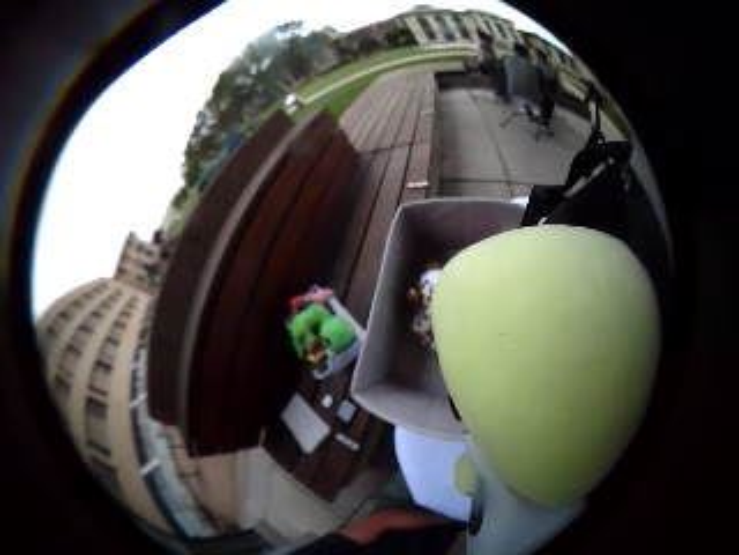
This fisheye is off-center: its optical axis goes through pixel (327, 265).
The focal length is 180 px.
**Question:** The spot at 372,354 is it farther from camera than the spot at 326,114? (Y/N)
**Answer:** N

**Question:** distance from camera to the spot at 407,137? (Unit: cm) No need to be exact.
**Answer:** about 105 cm

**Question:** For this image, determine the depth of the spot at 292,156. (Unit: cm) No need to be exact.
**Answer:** about 91 cm

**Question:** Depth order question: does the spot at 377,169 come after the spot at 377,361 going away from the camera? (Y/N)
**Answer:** Y

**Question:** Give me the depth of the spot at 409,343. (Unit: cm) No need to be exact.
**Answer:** about 35 cm

